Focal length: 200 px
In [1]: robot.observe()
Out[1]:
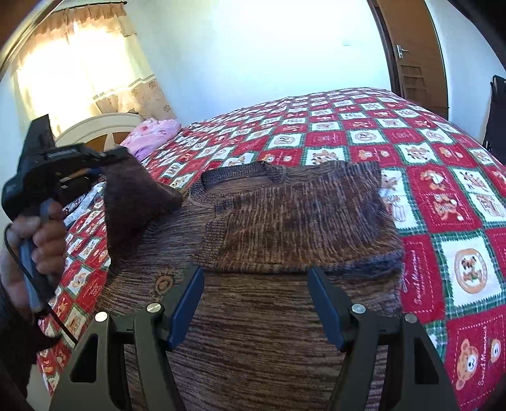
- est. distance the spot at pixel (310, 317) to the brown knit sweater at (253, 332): 0.050 meters
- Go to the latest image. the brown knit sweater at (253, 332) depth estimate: 0.143 meters
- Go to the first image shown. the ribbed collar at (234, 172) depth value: 0.371 meters
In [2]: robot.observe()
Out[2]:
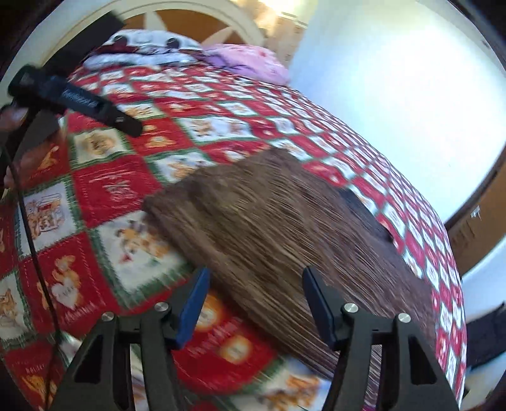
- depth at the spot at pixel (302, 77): 1.914 meters
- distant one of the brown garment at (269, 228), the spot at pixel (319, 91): The spot at pixel (319, 91)
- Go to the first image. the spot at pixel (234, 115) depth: 1.043 meters
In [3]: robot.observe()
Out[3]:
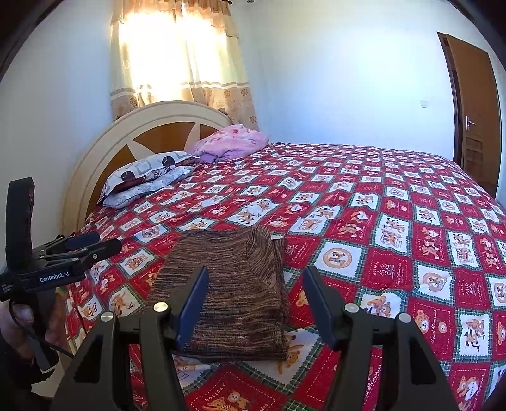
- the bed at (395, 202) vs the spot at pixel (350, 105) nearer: The bed at (395, 202)
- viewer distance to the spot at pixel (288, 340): 0.201 meters
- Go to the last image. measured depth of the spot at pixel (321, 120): 2.101 meters
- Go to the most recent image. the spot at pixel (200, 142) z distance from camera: 1.391 meters
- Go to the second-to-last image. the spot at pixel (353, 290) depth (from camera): 0.171 meters
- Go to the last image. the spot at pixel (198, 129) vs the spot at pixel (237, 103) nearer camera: The spot at pixel (198, 129)
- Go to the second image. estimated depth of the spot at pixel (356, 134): 1.030 meters
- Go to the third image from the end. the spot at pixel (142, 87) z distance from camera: 1.386 meters
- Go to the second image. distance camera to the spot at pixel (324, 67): 1.688 meters
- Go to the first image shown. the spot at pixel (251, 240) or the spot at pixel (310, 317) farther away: The spot at pixel (251, 240)
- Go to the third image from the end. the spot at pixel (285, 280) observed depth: 0.172 meters
